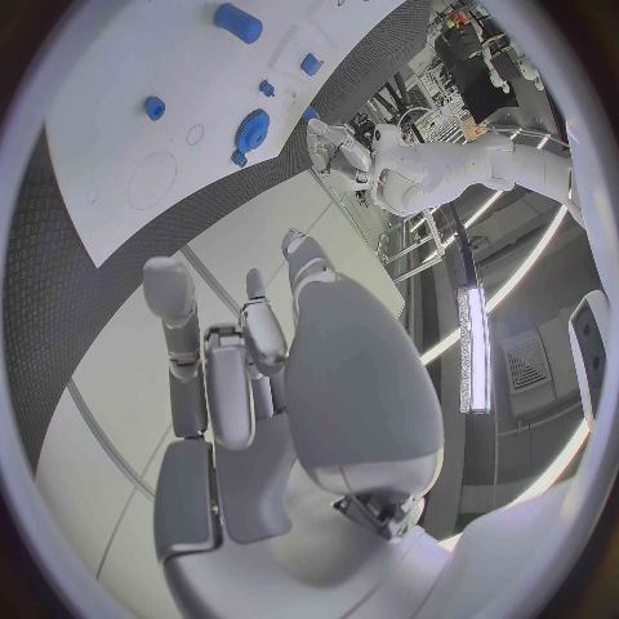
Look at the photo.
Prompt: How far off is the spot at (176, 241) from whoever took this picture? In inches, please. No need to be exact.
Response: 12 inches

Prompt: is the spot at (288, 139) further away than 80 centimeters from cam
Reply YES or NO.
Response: NO

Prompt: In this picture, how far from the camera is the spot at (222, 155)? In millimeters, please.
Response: 213 millimeters

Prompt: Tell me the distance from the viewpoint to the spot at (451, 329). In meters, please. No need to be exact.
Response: 1.98 meters

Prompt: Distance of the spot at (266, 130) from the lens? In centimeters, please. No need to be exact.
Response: 22 centimeters

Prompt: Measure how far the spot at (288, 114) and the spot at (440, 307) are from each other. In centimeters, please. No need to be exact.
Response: 306 centimeters

